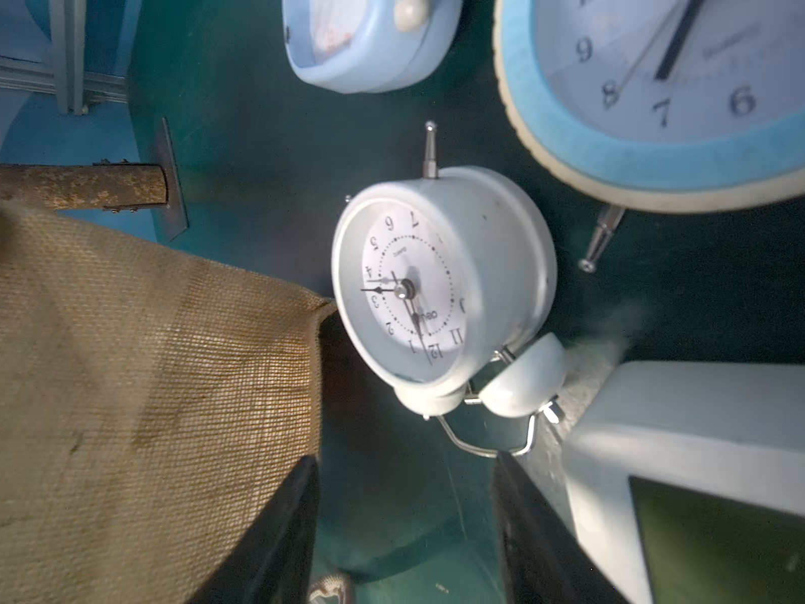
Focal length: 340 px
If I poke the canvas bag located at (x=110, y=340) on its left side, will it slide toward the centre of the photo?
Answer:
yes
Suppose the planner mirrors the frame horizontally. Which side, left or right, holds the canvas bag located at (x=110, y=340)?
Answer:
right
